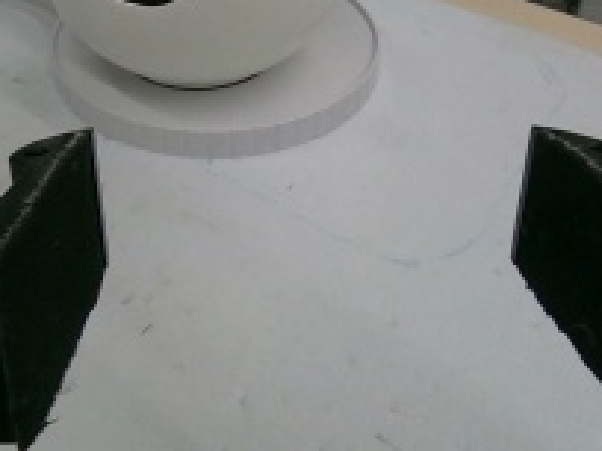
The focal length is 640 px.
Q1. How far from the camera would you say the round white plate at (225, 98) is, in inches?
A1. 11.4 in

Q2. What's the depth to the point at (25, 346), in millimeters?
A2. 78 mm

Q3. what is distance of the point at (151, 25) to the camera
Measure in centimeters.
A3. 23.7 cm

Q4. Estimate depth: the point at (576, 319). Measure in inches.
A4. 3.9 in

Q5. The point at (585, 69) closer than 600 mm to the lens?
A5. Yes

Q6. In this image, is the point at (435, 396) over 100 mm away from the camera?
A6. Yes

